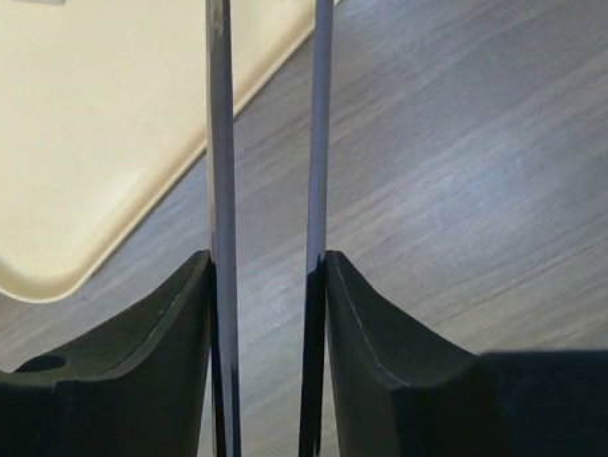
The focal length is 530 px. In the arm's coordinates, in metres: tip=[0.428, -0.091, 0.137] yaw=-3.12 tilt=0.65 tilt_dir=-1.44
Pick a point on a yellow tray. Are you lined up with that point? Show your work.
Yellow tray: pixel (26, 127)
Spot straight below the gripper: (296, 180)
Gap right in the image ~ -0.136 m
Gap up in the image ~ 0.027 m
Image right, in the arm's axes = (cos(yaw), sin(yaw)) = (cos(-3.12), sin(-3.12)) = (-1.000, -0.022)
Image up, in the arm's axes = (-sin(yaw), cos(yaw)) = (0.022, -1.000)
Move = gap right * image right + gap up * image up = -0.136 * (-1.000, -0.022) + 0.027 * (0.022, -1.000) = (0.137, -0.024) m
New position = tip + move = (0.428, -0.091) + (0.137, -0.024) = (0.565, -0.115) m
Length of the move = sqrt(0.137**2 + (-0.024)**2) = 0.139 m
Lined up (within 0.02 m)? 0.139 >= 0.02, so no
